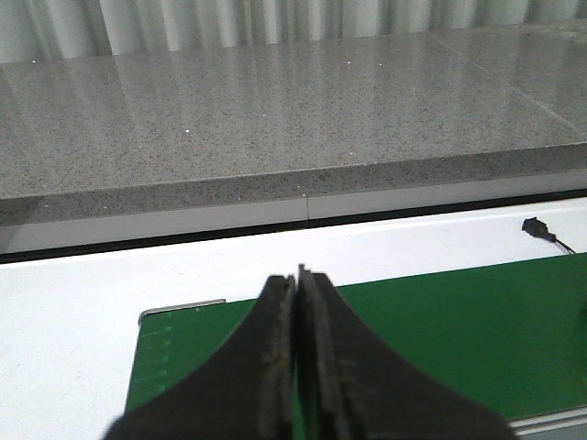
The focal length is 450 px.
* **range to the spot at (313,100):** 77 cm
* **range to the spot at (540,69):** 85 cm
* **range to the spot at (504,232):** 60 cm
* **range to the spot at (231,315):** 41 cm
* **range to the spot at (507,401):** 33 cm
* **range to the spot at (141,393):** 35 cm
